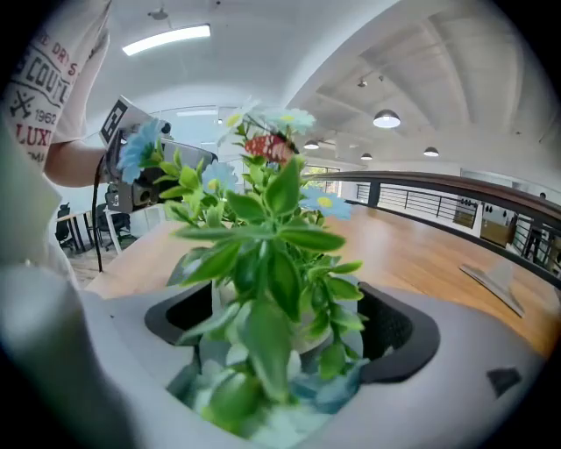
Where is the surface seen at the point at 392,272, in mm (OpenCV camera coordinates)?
(184, 83, 175)

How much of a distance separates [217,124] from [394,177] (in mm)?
2720

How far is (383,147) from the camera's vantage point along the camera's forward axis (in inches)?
180.15

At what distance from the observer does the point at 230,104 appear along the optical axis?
1.87 metres

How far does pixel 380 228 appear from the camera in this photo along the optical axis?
373 millimetres

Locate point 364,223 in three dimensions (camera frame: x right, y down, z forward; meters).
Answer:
(0.290, 0.004, 0.422)

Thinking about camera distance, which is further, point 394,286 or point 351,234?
point 351,234

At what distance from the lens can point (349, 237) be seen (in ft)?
1.03

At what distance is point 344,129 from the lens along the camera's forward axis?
14.795ft

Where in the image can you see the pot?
(306,341)

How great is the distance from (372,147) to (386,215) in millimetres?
6608

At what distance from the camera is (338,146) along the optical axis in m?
4.98

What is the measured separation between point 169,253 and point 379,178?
999mm

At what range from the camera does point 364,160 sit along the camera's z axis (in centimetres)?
533.0

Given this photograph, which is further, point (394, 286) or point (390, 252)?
point (390, 252)

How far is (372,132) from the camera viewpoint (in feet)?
14.32

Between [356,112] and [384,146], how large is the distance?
2.40 m
